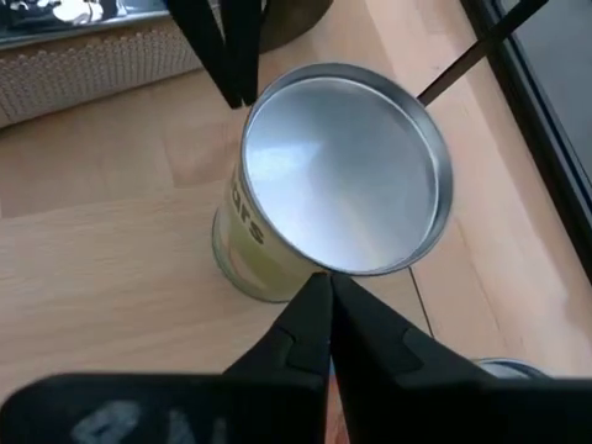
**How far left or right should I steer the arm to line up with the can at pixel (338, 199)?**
Right 0.2 inches.

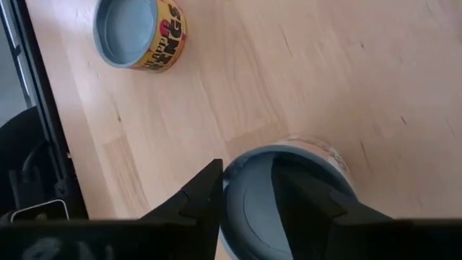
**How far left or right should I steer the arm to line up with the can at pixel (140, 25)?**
Left 2.9 inches.

